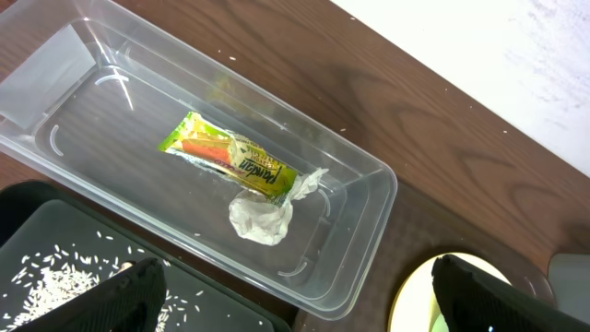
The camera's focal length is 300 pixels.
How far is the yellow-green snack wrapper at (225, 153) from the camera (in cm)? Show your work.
True size ≈ 13.2 cm
Edges: (175, 130), (292, 185)
Size in pixels = √((292 - 175)² + (185 - 130)²) = 129 px
Distance from the camera = focal length · true size / size in pixels = 300 · 13.2 / 129 = 30.7 cm
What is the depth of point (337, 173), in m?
0.301
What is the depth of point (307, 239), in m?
0.322
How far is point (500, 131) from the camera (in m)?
0.449
